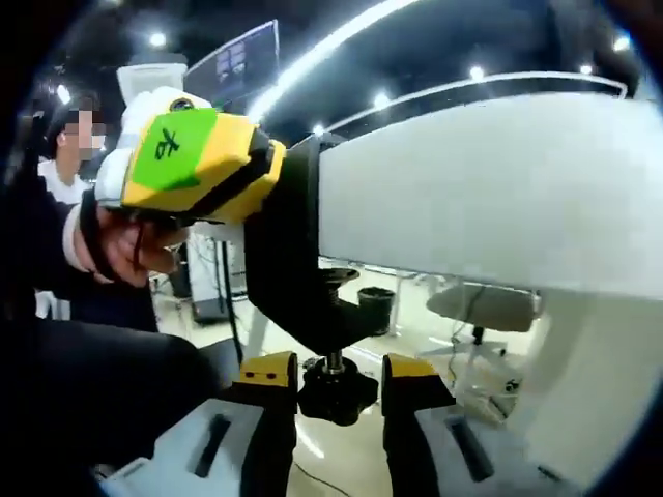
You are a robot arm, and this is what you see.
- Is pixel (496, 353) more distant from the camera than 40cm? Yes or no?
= yes
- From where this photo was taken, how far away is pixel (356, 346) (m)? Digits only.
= 1.249
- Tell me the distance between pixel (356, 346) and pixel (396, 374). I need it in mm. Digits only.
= 1291
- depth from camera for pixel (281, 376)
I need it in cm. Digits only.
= 7.8
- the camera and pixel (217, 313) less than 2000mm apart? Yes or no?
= yes
